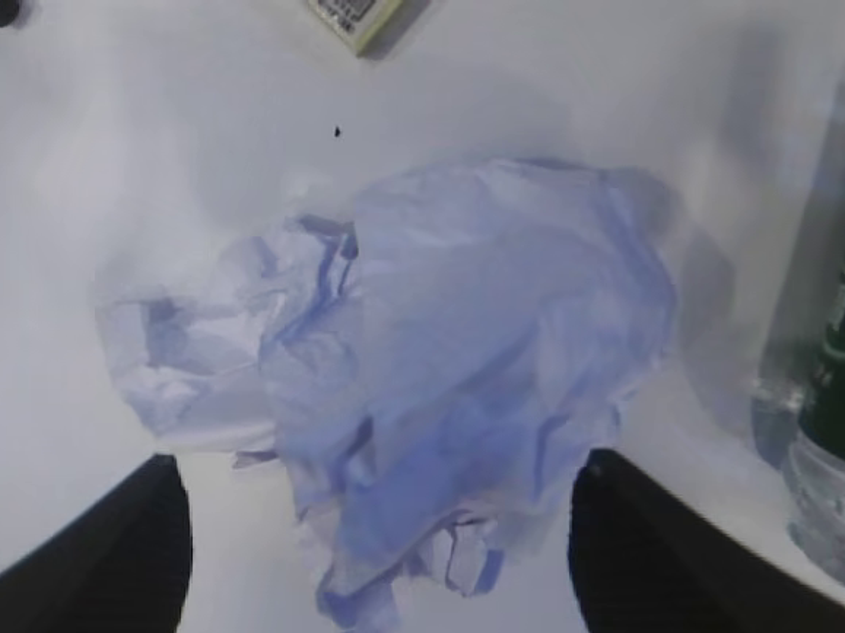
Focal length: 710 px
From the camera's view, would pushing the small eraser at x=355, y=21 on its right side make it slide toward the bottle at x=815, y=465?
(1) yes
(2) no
(2)
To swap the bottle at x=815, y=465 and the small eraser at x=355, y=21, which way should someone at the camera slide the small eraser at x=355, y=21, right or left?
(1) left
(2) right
(2)
